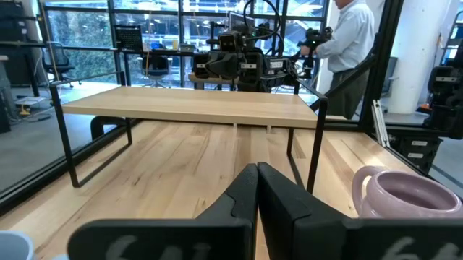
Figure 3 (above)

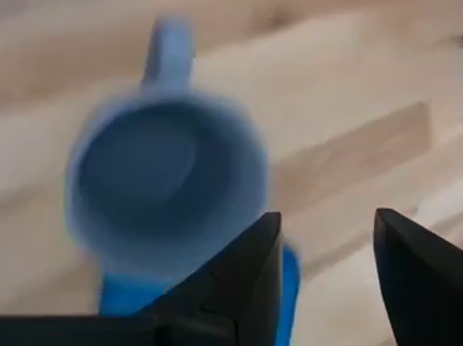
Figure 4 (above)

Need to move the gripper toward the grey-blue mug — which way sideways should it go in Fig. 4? left
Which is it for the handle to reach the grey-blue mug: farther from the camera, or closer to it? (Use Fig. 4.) farther
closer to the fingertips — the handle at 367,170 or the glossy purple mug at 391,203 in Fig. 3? the glossy purple mug
